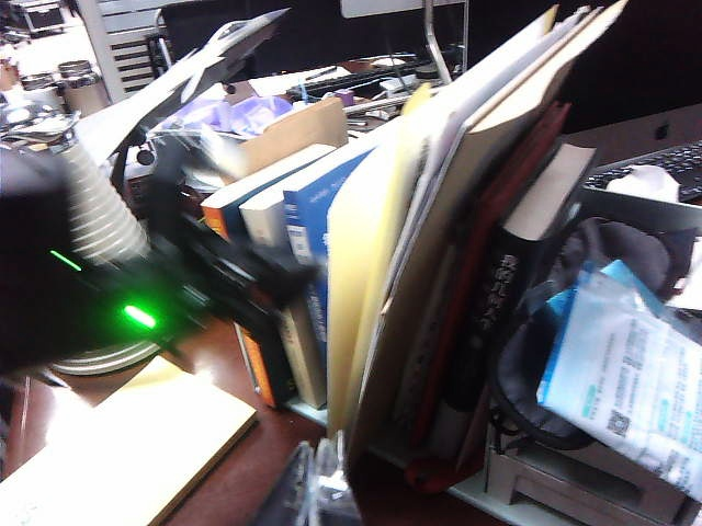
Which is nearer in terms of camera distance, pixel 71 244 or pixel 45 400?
pixel 71 244

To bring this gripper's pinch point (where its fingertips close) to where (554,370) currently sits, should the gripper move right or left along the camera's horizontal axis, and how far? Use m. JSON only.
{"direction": "right", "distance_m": 0.113}

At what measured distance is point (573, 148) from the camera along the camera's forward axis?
0.378m

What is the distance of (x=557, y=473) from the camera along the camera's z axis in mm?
342

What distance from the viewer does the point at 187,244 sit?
11.28 inches

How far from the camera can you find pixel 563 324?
286mm

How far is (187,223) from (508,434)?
0.249 meters

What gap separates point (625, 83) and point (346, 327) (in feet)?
1.937

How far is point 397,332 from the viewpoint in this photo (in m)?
0.317

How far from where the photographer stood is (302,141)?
1.505 feet

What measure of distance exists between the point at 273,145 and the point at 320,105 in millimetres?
67

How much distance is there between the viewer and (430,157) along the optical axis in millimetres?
210

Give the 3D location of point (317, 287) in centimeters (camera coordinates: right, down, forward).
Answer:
(-3.1, 2.1, 39.2)

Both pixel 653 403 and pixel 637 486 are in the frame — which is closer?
pixel 653 403

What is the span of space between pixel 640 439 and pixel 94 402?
1.606ft

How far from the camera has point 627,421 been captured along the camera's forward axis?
0.851 ft

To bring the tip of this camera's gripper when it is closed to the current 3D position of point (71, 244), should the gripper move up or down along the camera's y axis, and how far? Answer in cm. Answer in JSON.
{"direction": "up", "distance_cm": 4.5}

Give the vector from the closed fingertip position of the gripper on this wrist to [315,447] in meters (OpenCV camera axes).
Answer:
(-0.029, 0.130, 0.353)

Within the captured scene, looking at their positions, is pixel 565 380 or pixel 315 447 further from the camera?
pixel 315 447

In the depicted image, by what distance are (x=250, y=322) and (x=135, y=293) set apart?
6.1 centimetres

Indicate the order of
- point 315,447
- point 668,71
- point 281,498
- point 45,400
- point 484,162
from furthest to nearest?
point 668,71, point 45,400, point 315,447, point 484,162, point 281,498

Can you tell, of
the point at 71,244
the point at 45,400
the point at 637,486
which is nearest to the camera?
the point at 71,244

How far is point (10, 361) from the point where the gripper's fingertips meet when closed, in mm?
194

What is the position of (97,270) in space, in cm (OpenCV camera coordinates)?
(-13.2, 0.4, 25.3)

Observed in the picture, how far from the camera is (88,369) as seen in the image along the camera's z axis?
0.539 meters

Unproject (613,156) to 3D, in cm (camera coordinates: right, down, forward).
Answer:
(37.1, -15.3, 72.6)

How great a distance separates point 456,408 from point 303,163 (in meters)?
0.236
